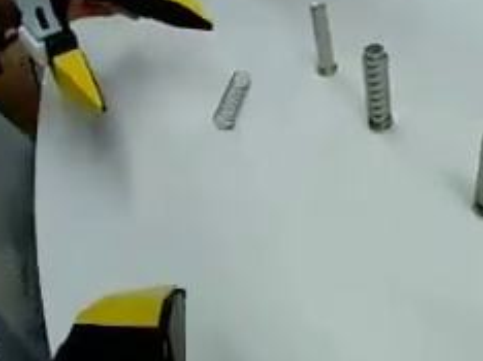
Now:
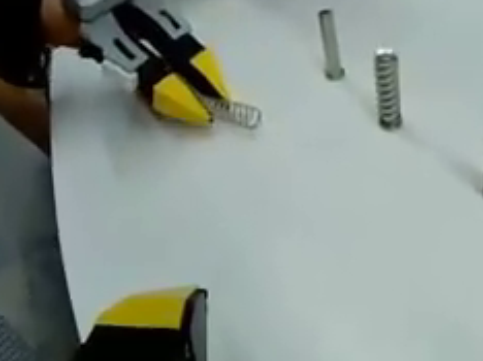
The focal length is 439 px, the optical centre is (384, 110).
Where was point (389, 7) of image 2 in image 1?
[392, 0]
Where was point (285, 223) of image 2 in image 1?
[262, 227]
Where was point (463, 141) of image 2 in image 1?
[456, 147]
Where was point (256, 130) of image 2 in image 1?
[244, 125]
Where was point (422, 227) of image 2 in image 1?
[404, 240]
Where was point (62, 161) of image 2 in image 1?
[45, 149]
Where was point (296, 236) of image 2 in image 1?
[272, 241]
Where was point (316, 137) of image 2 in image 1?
[303, 135]
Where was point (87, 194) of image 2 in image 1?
[71, 184]
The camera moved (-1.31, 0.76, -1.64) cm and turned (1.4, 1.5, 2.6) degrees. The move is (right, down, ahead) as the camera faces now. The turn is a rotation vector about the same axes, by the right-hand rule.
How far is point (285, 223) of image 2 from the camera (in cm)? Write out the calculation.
Same point in image 1: (262, 227)
Lens distortion: too large to triangulate
Depth by eye ≈ 24.4 cm
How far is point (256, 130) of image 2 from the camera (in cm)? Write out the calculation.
Same point in image 1: (244, 125)
Lens distortion: too large to triangulate
Depth by eye ≈ 31.4 cm
